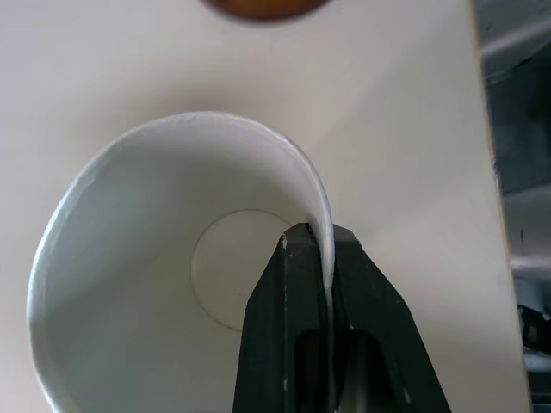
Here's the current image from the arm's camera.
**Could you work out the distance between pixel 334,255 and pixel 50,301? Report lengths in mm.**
59

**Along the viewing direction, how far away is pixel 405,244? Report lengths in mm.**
172

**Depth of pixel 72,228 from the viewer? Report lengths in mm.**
73

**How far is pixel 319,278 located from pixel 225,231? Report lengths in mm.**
75

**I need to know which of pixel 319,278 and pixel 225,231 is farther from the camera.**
pixel 225,231

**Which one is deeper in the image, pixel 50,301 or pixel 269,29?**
pixel 269,29

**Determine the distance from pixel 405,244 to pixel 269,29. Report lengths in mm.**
140

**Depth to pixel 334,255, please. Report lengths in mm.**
69

